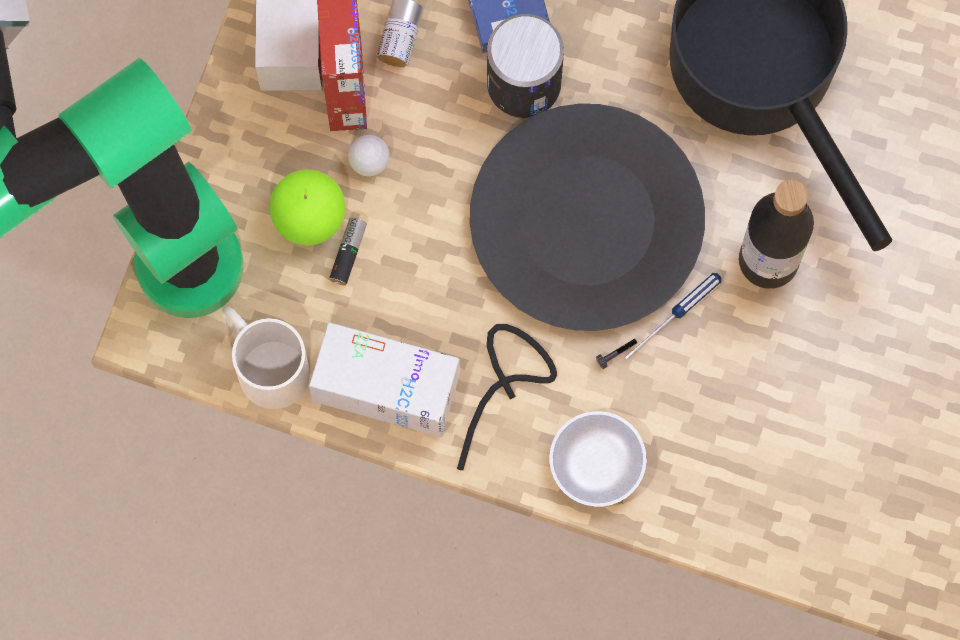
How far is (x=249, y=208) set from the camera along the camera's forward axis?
10.495 feet

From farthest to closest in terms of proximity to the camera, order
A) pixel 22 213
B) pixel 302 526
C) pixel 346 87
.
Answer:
1. pixel 302 526
2. pixel 346 87
3. pixel 22 213

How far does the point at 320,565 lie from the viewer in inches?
154.42

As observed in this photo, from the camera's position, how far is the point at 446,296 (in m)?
3.178

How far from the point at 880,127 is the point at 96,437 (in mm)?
1186

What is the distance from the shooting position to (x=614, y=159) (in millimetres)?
3206

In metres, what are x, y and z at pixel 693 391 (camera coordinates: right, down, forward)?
(0.208, 0.070, 3.157)

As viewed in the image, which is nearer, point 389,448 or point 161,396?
point 389,448

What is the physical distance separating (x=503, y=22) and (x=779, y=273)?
0.360 metres

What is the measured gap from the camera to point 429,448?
314.3 cm

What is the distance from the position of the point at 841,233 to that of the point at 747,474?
0.260 meters

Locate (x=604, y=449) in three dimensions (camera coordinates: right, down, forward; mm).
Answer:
(120, 125, 3139)

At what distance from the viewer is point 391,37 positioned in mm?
3207

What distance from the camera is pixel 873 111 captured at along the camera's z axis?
126.89 inches

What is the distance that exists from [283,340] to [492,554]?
84.4 cm

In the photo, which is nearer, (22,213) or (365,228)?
(22,213)

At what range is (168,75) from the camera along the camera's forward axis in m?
4.067
